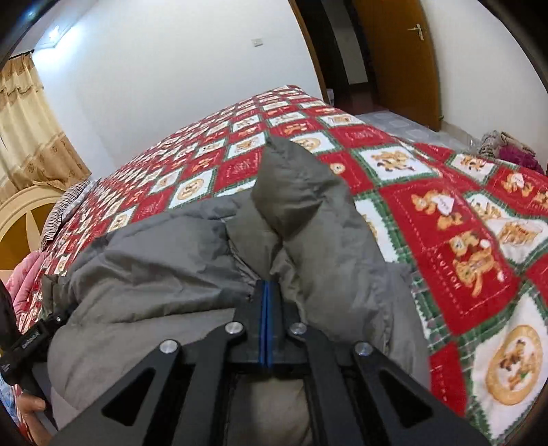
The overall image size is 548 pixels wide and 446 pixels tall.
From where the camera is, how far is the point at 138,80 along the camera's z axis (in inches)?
51.21

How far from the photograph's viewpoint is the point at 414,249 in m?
0.122

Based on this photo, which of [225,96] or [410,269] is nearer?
[410,269]

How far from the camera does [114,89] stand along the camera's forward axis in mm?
1284

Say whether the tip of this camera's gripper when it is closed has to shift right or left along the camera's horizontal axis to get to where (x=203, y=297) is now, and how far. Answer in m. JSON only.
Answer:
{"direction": "left", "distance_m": 0.040}

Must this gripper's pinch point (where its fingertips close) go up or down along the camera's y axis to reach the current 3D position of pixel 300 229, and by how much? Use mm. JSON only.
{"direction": "up", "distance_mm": 39}

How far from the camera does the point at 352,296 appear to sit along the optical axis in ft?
0.286

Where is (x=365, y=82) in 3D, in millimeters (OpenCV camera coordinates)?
(1691, -2616, 2651)

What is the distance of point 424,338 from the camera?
7.5 cm

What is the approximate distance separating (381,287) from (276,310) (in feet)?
0.173

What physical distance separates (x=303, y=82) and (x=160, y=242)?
204.9 cm

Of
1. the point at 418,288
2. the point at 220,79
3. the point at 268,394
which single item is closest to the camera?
the point at 268,394

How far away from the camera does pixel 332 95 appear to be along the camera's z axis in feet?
6.488

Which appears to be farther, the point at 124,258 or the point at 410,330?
the point at 124,258

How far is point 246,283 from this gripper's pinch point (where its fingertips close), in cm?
1.6

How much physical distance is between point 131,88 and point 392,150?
2.238 meters

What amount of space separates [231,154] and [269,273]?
29.5cm

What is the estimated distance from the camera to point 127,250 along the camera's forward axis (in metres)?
0.141

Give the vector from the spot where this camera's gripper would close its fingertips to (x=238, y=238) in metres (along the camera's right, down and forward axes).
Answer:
(-0.021, -0.034, 0.019)

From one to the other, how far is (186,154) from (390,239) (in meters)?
0.520

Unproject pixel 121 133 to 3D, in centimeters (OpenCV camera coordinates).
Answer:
(-150.8, -103.9, 161.9)

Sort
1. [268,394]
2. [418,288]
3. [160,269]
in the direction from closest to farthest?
[268,394] < [418,288] < [160,269]

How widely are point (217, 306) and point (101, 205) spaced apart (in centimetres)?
75.5

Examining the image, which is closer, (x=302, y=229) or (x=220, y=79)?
(x=302, y=229)

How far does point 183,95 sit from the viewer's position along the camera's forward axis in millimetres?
1515

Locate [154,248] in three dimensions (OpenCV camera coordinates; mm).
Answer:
(-85, 11, 143)

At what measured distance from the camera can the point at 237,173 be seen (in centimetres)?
29.3
